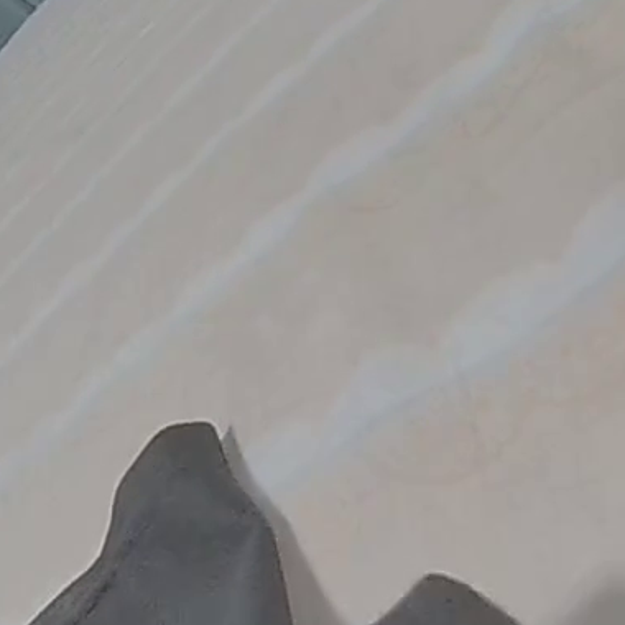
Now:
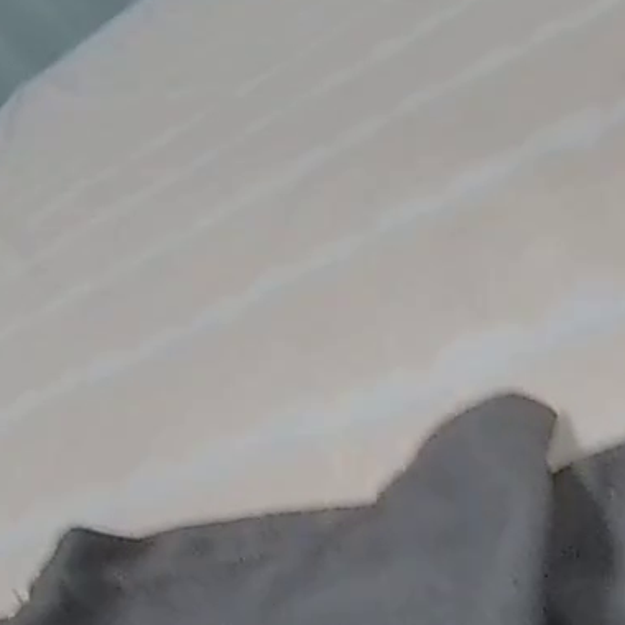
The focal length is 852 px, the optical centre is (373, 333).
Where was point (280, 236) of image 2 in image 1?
[95, 332]
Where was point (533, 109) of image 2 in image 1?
[316, 138]
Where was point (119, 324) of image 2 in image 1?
out of view
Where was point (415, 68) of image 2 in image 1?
[210, 107]
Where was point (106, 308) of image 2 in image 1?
out of view
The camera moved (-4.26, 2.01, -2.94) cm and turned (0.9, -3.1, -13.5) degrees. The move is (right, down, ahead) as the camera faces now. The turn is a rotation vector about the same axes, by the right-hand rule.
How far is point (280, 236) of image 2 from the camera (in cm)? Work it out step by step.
In image 1: (95, 332)
Lens distortion: too large to triangulate
Estimated depth: about 31.8 cm
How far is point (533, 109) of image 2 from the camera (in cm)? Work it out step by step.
In image 1: (316, 138)
Lens distortion: small
Without the rotation = (316, 138) rotated by (-0.9, 3.1, 13.5) degrees = (407, 150)
Parallax in x = 407 - 533 = -126 px
Pixels from centre = 407 - 373 = 34 px
Depth = (focal length * move right - pixels from centre * move ahead) / parallax = (852 * (-4.26) - 34 * (-2.94)) / (-126) = (-3629.52 - (-99.96)) / (-126) = -3529.56 / (-126) = 28.0 cm
